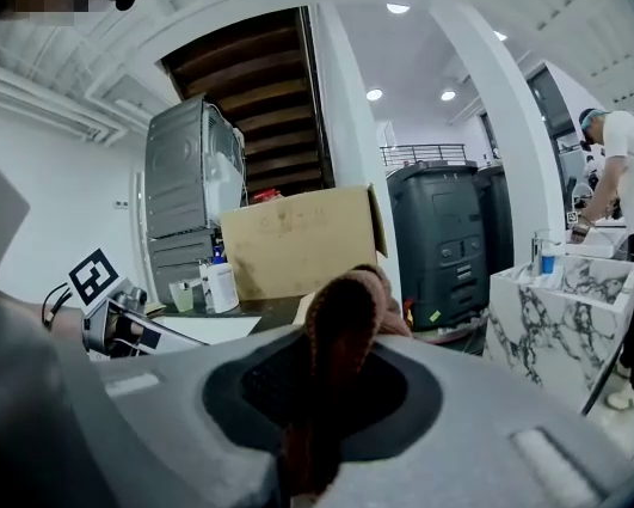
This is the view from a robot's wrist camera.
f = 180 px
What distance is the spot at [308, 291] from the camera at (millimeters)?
It's roughly 624 mm from the lens.
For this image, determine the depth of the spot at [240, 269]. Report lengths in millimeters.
Approximately 614 mm.
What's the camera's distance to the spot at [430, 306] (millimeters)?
Depth: 882 mm.
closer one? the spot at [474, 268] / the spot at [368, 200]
The spot at [368, 200] is the nearer one.
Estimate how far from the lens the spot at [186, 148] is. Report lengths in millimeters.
About 805 mm from the camera.
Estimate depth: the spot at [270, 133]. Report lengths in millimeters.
Approximately 1756 mm.
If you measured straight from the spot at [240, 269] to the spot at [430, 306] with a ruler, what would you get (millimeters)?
Approximately 956 mm.
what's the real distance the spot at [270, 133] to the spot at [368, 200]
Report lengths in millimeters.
My estimate is 1823 mm.
